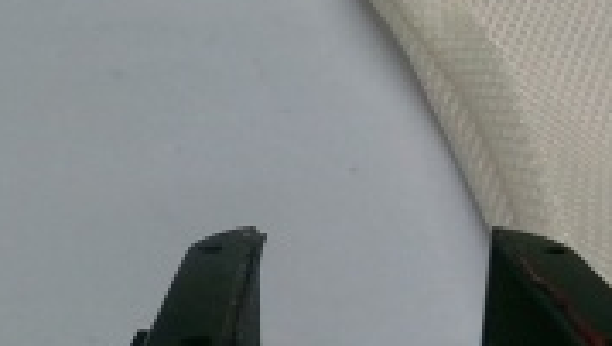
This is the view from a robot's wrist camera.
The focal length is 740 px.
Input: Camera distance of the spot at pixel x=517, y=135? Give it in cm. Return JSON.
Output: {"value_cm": 21}
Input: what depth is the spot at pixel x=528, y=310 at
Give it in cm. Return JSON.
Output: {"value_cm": 9}
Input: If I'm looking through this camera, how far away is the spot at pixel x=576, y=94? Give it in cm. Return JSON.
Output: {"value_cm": 24}
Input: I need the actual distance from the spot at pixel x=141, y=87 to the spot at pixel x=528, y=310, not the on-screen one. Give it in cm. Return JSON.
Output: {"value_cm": 17}
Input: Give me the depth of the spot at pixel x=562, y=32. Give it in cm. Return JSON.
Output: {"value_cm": 26}
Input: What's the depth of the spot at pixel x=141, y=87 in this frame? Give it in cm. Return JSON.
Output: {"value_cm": 23}
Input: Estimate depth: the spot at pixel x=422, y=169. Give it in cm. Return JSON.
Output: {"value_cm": 23}
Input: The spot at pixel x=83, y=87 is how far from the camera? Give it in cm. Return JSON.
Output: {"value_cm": 23}
